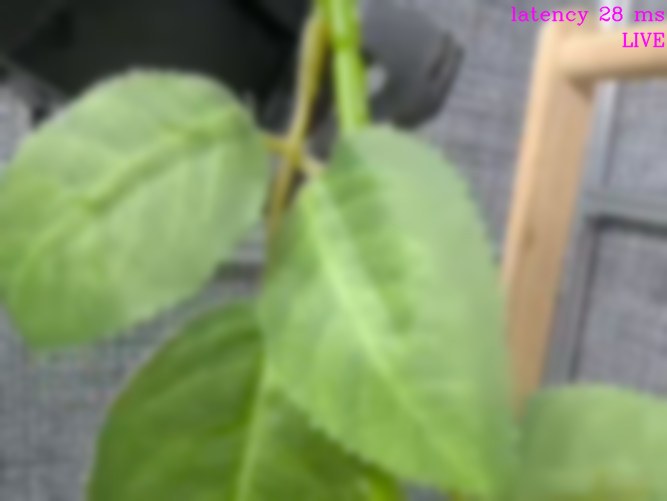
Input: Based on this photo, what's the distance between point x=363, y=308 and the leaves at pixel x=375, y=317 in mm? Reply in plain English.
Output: Straight line: 2 millimetres.
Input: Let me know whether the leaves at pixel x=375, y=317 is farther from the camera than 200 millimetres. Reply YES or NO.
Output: NO
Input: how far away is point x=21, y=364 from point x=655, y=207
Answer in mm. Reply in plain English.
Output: approx 709 millimetres
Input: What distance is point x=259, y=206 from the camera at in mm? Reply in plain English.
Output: 97 millimetres from the camera.
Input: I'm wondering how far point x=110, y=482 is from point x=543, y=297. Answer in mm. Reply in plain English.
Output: They're about 433 millimetres apart.
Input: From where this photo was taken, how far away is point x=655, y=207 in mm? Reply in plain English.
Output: Point x=655, y=207 sits about 736 millimetres away.
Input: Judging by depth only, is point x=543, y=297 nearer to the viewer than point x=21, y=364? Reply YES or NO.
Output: YES
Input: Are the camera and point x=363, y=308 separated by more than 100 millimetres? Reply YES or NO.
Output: NO
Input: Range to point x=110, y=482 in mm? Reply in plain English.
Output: Depth: 86 millimetres.
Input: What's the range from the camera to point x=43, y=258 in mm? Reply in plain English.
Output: Maybe 88 millimetres.
